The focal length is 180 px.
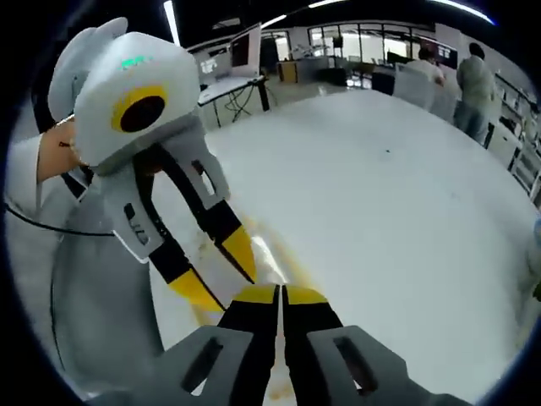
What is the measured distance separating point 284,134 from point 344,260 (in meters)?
0.39

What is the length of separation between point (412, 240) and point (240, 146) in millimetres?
469

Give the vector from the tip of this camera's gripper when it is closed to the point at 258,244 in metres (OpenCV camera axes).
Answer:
(-0.040, 0.003, 0.140)

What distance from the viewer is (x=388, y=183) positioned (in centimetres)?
30.4

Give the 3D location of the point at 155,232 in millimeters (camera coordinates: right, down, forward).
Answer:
(-72, 16, 88)

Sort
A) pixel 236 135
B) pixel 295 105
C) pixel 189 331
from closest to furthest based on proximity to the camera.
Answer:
pixel 189 331 < pixel 236 135 < pixel 295 105

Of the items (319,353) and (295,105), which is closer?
(319,353)

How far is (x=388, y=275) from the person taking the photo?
7.74 inches

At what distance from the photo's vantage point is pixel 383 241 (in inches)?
9.11

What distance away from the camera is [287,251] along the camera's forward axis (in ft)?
0.83

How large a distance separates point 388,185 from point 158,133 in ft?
1.18

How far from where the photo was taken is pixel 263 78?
57.7cm

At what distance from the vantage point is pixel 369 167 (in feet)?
1.12

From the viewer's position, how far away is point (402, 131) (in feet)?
1.44

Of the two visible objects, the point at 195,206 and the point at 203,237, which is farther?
the point at 203,237

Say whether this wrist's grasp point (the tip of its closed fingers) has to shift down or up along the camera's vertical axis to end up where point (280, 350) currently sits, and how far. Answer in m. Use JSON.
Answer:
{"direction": "down", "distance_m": 0.116}

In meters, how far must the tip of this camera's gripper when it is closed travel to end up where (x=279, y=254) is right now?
0.12

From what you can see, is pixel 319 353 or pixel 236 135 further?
pixel 236 135

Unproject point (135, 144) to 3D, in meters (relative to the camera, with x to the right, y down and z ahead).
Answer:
(-0.078, -0.034, 0.071)

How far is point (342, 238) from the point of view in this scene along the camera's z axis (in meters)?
0.25

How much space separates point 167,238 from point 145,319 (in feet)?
0.85

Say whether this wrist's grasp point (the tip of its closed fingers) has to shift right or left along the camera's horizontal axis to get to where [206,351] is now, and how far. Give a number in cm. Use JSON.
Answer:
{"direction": "left", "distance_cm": 3.6}

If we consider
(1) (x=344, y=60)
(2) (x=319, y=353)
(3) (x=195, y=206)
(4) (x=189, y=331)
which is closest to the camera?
(2) (x=319, y=353)

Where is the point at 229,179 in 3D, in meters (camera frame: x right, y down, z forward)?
(-0.107, -0.058, 0.388)

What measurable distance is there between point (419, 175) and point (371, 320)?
32.3 cm

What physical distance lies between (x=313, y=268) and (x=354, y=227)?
0.304 ft

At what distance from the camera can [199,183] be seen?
0.11m
